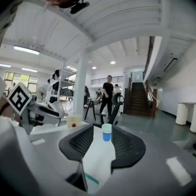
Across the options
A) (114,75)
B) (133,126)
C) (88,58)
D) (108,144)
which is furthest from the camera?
(114,75)

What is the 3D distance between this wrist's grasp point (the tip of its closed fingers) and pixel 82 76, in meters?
1.770

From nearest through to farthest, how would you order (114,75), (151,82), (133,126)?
(133,126) → (151,82) → (114,75)

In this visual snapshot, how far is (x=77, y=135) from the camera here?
0.063 m

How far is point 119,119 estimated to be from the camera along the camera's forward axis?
200.5 centimetres

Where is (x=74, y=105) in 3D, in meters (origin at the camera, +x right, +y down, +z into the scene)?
(-0.680, 0.230, 1.633)

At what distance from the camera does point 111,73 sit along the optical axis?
554.4cm

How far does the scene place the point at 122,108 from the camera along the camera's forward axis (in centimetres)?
265.1

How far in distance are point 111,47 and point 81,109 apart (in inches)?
158.89

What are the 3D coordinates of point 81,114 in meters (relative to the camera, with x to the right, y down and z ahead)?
(-0.515, 0.499, 1.715)

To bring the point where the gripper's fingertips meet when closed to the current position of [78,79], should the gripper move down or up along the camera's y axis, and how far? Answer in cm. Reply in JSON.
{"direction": "up", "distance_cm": 58.5}

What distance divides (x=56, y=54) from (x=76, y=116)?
320.1cm

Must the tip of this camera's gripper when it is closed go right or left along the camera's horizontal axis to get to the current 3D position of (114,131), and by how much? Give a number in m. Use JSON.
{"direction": "right", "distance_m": 0.023}

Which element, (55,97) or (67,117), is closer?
(67,117)

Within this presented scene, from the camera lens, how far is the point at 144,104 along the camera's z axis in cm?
248.0

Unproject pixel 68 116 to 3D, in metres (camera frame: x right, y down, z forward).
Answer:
(-0.254, 0.155, 0.457)

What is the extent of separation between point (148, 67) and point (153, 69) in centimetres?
50.7

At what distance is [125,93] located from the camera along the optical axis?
2.579 metres

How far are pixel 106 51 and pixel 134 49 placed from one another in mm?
1927

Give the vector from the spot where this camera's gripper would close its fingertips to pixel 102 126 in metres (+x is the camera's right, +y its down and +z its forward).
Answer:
(0.025, 0.133, 0.233)

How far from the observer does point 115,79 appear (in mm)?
5442

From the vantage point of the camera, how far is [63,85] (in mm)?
1725

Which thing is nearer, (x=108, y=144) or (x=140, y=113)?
(x=108, y=144)

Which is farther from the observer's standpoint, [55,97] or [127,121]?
[127,121]

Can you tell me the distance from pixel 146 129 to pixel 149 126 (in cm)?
25.3

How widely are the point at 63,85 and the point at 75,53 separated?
4.692ft

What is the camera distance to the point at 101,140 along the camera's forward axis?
0.327m
